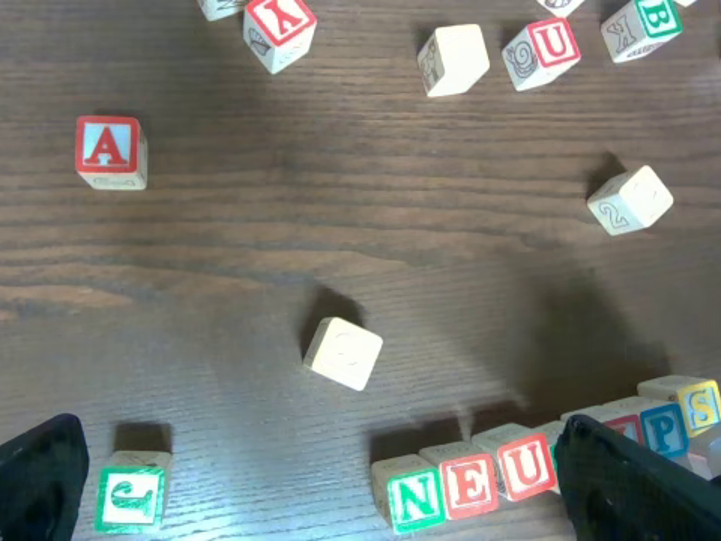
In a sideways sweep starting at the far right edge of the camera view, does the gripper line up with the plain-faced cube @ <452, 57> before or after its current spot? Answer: Before.
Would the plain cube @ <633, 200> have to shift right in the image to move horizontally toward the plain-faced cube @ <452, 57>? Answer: No.
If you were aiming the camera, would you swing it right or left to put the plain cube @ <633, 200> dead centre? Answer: Right.
